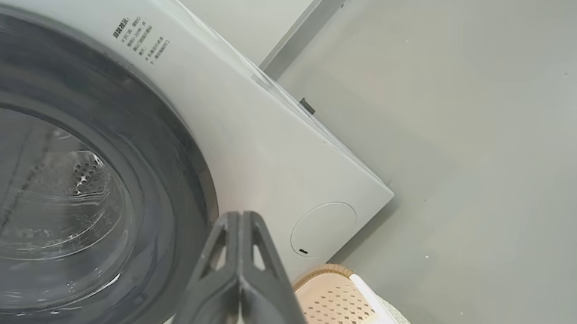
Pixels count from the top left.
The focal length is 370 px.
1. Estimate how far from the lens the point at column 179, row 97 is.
16.1 in, roughly.
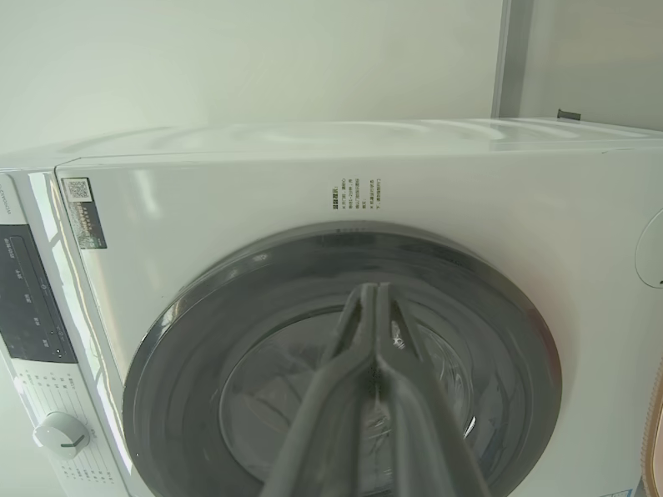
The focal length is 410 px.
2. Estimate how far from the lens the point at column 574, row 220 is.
16.1 in, roughly.
